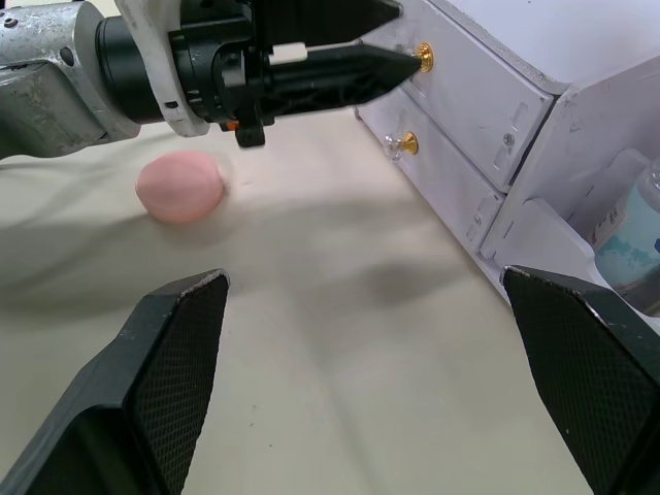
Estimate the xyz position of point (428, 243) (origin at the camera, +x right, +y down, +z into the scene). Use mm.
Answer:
(59, -1, 244)

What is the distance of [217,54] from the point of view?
152 millimetres

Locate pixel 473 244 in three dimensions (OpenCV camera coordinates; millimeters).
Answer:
(76, -1, 213)

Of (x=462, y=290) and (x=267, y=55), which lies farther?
(x=462, y=290)

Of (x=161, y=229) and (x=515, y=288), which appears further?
(x=161, y=229)

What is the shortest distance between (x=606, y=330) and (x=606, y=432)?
17mm

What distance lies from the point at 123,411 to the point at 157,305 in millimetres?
20

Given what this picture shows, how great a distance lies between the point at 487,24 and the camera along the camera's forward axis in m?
0.158

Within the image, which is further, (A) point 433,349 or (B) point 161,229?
(B) point 161,229

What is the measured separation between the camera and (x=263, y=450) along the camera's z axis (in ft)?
0.588

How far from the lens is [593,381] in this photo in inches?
2.72

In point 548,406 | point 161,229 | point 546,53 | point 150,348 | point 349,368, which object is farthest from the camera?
point 161,229

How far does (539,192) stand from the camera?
176 millimetres

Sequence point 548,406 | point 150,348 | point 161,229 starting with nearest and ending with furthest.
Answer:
point 150,348 < point 548,406 < point 161,229

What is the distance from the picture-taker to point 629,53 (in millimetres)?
144

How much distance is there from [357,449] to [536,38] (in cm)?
18.2

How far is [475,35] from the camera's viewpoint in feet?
0.509

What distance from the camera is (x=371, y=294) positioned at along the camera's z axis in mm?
226

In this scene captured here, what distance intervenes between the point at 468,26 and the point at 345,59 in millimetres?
50

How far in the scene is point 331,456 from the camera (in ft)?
0.583

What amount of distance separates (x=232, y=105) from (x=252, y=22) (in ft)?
0.104

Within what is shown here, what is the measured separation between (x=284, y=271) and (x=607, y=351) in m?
0.184

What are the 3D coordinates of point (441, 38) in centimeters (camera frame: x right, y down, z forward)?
(4.8, -8.9, 17.2)
